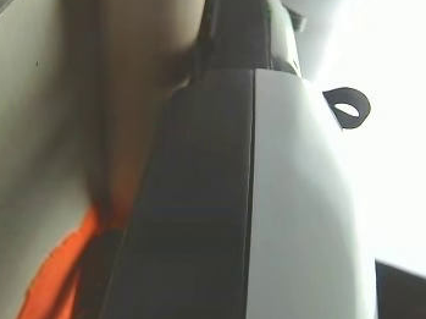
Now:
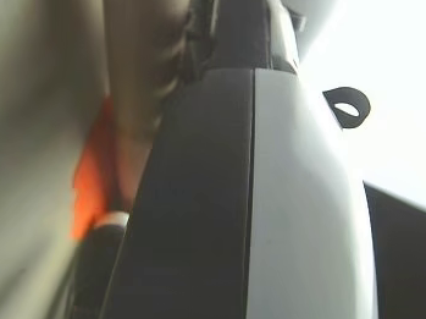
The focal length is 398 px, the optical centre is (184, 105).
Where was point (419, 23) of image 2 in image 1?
[405, 93]
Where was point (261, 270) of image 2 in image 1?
on the gripper
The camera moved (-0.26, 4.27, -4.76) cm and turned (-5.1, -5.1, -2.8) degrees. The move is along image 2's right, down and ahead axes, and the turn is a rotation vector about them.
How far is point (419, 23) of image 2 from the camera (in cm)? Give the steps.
Same point in image 1: (405, 93)
Lens distortion: too large to triangulate
Depth ≈ 32.8 cm
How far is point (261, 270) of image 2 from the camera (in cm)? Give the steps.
Same point in image 1: it moves with the camera, so can't triangulate
Depth ≈ 5.4 cm
